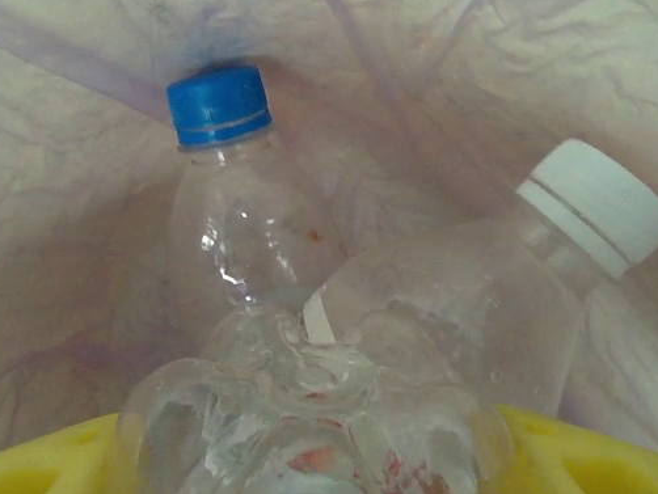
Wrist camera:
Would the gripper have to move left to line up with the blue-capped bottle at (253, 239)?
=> yes
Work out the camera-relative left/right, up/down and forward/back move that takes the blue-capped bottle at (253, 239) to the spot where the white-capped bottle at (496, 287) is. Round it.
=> right 6 cm, down 1 cm, back 5 cm
